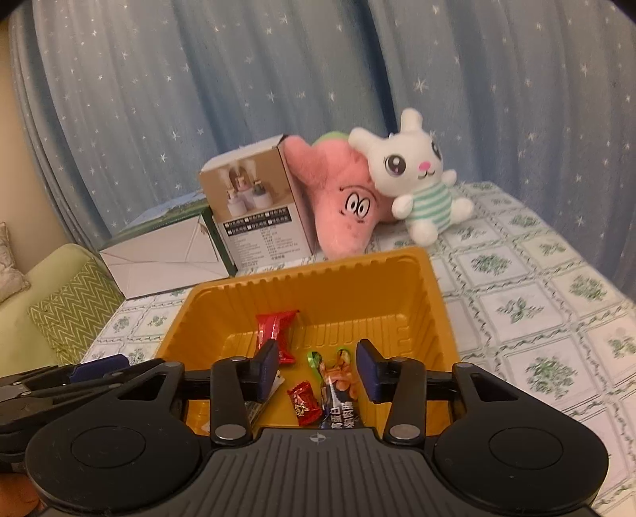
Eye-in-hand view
The estimated depth of pixel x=227, y=100 from the camera is 65.0 centimeters.
The z-distance from the camera to pixel x=477, y=116 is 47.5 centimeters.
Pixel x=491, y=68 has a depth from the camera of 42.2 centimeters.
In the comparison between pixel x=541, y=184 and pixel x=396, y=234, the closer to the camera is pixel x=396, y=234.
Relative to the camera, pixel x=278, y=25 sits at a depth of 47.6 centimeters.
The depth of pixel x=350, y=114 is 51.4 centimeters.
